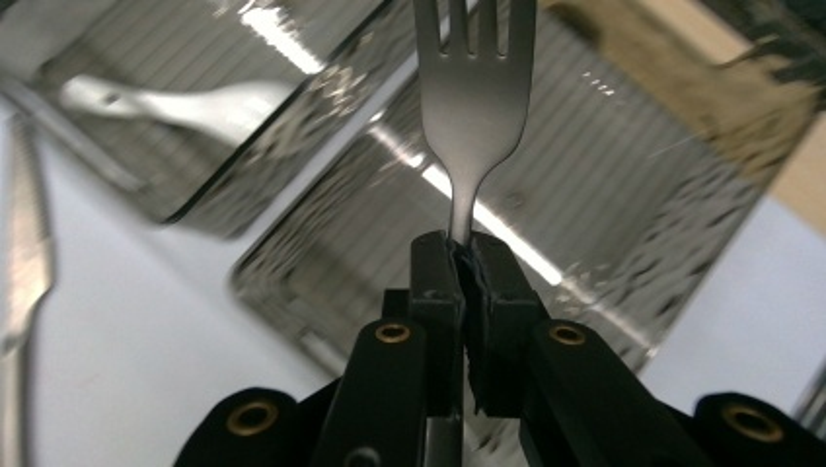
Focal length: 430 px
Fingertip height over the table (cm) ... 13.2
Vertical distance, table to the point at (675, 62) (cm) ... 1.6
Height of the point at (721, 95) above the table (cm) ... 1.9
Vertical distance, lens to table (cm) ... 24.4
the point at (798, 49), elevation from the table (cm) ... 6.2
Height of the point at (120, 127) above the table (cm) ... 0.0
